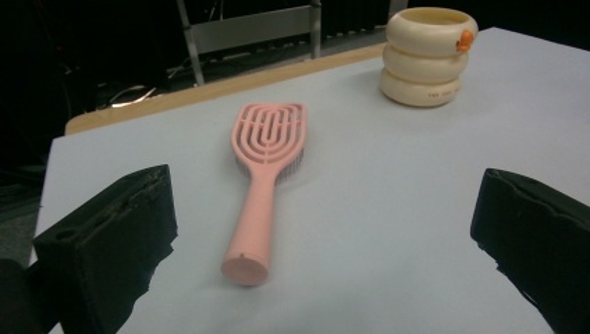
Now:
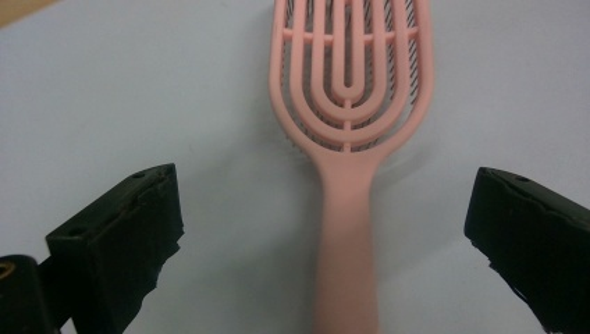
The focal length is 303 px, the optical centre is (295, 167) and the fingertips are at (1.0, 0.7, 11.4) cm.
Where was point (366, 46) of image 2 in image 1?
[278, 127]
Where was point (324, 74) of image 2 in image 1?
[258, 135]
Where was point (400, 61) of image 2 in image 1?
[291, 131]
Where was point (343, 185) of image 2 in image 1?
[261, 176]
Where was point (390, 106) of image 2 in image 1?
[287, 146]
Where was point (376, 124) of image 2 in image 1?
[279, 152]
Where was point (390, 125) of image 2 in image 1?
[286, 152]
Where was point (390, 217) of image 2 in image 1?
[289, 205]
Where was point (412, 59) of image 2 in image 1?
[297, 130]
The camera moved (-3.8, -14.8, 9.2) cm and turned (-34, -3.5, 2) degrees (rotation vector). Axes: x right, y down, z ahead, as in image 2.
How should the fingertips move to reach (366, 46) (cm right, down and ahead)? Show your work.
Match in image 1: (278, 127)
Lens distortion: small
Without the rotation = (278, 127) rotated by (34, 3.5, -2) degrees = (289, -100)
Disparity in y = -100 - 46 = -146 px
Pixels from centre = -100 - 167 = -267 px
Depth = (focal length * move down - pixels from centre * move ahead) / disparity = (303 * (-14.8) - (-267) * 9.2) / (-146) = (-4484.4 - (-2456.4)) / (-146) = -2028 / (-146) = 13.9 cm
Right of the camera = (x - centre x) * depth / focal length = (366 - 295) * 13.9 / 303 = 3.3 cm
Down from the camera = (y - centre y) * depth / focal length = (46 - 167) * 13.9 / 303 = -5.6 cm
Offset = (right, down, depth) - fingertips = (3.3, -5.6, 13.9) - (1.0, 0.7, 11.4) = (2.3, -6.3, 2.5) cm
Would the fingertips close on that exact spot? no
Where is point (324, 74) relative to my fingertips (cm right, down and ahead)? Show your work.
Match in image 1: (258, 135)
Lens distortion: small
Without the rotation = (258, 135) rotated by (34, 3.5, -2) degrees = (264, -85)
Disparity in y = -85 - 74 = -159 px
Pixels from centre = -85 - 167 = -252 px
Depth = (focal length * move down - pixels from centre * move ahead) / disparity = (303 * (-14.8) - (-252) * 9.2) / (-159) = (-4484.4 - (-2318.4)) / (-159) = -2166 / (-159) = 13.6 cm
Right of the camera = (x - centre x) * depth / focal length = (324 - 295) * 13.6 / 303 = 1.3 cm
Down from the camera = (y - centre y) * depth / focal length = (74 - 167) * 13.6 / 303 = -4.2 cm
Offset = (right, down, depth) - fingertips = (1.3, -4.2, 13.6) - (1.0, 0.7, 11.4) = (0.3, -4.9, 2.2) cm
Would the fingertips close on that exact spot? no
